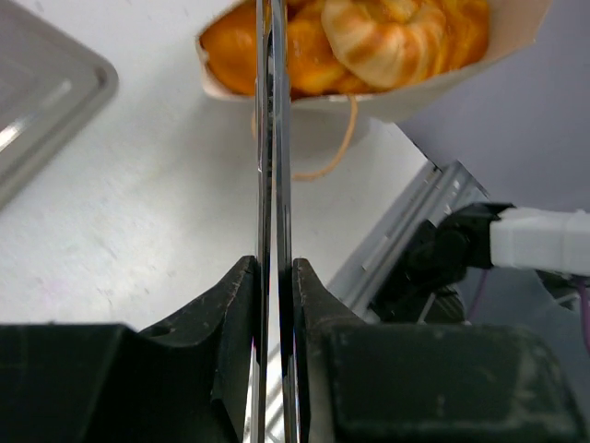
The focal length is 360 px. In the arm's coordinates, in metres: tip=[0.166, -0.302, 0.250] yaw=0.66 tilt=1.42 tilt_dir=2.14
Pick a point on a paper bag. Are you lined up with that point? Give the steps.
Paper bag: pixel (517, 18)
Spot straight below the gripper: (158, 353)
Offset right in the picture ≈ 0.197 m
Offset up in the picture ≈ 0.246 m
Picture right, in the arm's axes = (cos(yaw), sin(yaw)) = (cos(0.66), sin(0.66)) = (0.790, 0.613)
Picture up, in the arm's axes = (-sin(yaw), cos(yaw)) = (-0.613, 0.790)
Move = offset right * picture right + offset up * picture up = 0.197 * (0.790, 0.613) + 0.246 * (-0.613, 0.790) = (0.005, 0.315) m
Goal = tip + move = (0.166, -0.302) + (0.005, 0.315) = (0.171, 0.013) m
Distance to move = sqrt(0.005^2 + 0.315^2) = 0.315 m
Lined up (within 0.02 m)? 0.315 >= 0.02, so no
